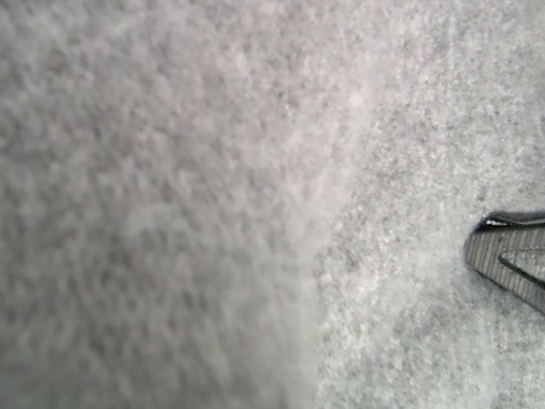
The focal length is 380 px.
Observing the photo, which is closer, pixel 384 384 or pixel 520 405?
pixel 384 384

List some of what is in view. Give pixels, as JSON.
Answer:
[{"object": "scarf", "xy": [143, 169]}]

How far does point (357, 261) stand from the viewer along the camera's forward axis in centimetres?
15.1

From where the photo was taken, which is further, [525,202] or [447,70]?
[525,202]

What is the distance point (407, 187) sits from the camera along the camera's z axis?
158mm

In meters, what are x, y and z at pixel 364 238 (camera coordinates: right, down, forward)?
(0.033, 0.011, 0.152)

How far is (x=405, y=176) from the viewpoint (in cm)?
15.6

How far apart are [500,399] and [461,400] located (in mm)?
23

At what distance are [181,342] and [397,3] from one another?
4.98 inches

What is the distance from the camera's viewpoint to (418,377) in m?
0.169

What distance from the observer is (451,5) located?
0.504 feet

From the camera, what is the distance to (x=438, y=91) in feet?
0.511

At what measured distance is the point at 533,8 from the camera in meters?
0.176

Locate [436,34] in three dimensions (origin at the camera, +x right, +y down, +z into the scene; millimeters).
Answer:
(62, -62, 149)

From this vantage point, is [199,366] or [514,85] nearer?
[199,366]

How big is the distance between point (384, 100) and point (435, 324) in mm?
89

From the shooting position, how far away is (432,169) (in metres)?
0.161

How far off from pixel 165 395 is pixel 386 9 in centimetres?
12.8
